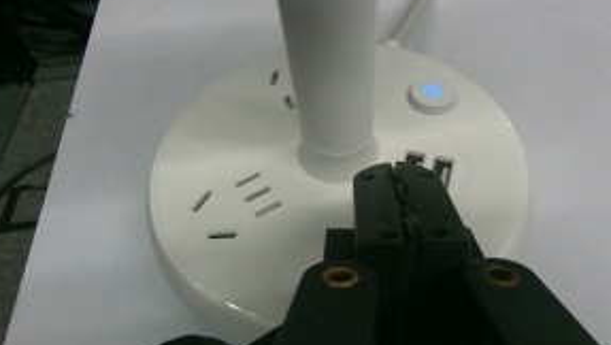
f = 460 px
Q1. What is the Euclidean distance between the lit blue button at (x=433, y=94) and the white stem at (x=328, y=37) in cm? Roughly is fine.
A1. 6

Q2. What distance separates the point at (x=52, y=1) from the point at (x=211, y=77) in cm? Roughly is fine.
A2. 115

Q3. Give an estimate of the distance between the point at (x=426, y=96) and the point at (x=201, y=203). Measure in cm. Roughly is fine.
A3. 8

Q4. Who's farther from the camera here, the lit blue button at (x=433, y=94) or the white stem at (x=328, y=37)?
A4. lit blue button

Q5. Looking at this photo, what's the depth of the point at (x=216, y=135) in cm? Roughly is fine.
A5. 15

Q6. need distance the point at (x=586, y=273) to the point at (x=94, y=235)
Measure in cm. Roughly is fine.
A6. 17

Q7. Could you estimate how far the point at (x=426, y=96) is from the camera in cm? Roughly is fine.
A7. 15

